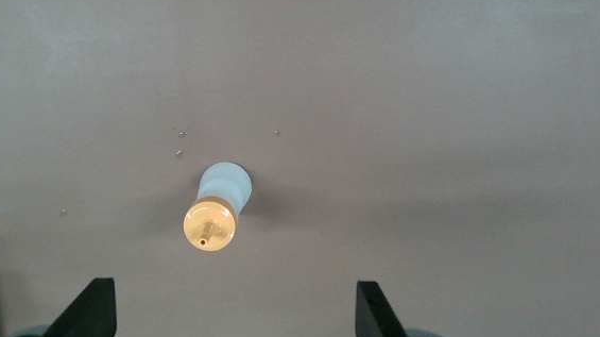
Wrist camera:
Are the gripper and the sauce bottle @ (213, 208) aligned to within 22 mm?
No.

If the hand keeps moving straight where it points, how far until the fingertips are level with the sauce bottle @ (213, 208)?
About 245 mm.

